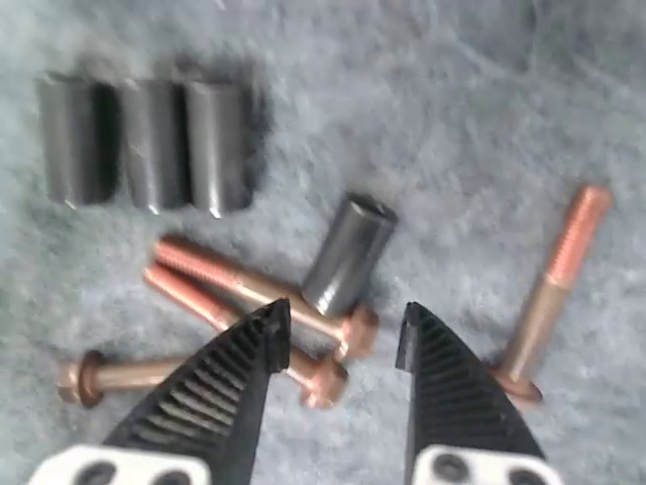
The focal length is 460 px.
is the loose dark cylindrical sleeve @ (348,258) closer than 0.3 m to the camera
(Y/N) -> Y.
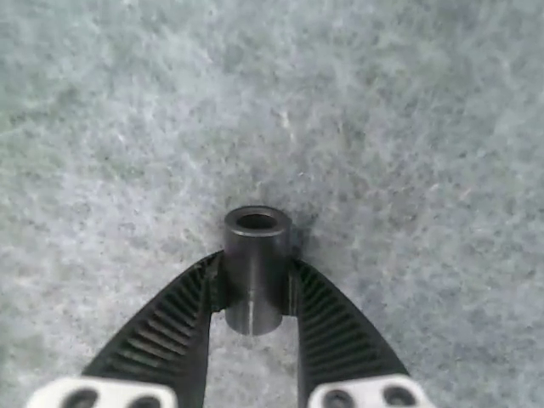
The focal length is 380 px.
is the point at (361,248) closer than 0.07 m to the camera
(Y/N) -> N.
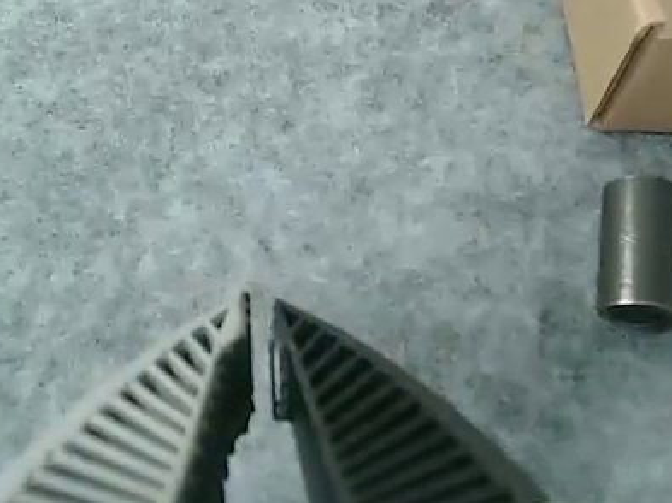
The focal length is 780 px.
is the point at (33,204) closer than 0.1 m to the camera
(Y/N) -> N.
